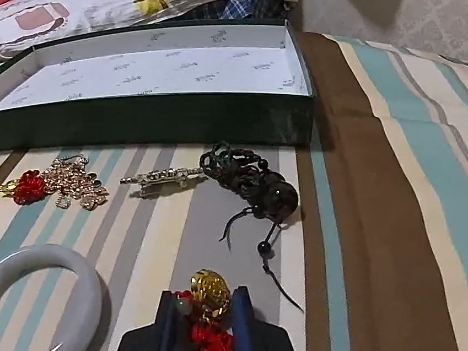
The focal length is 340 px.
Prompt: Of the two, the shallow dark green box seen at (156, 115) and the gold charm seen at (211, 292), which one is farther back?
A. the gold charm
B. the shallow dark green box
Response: B

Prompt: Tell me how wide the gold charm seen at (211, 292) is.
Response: 1.3 centimeters

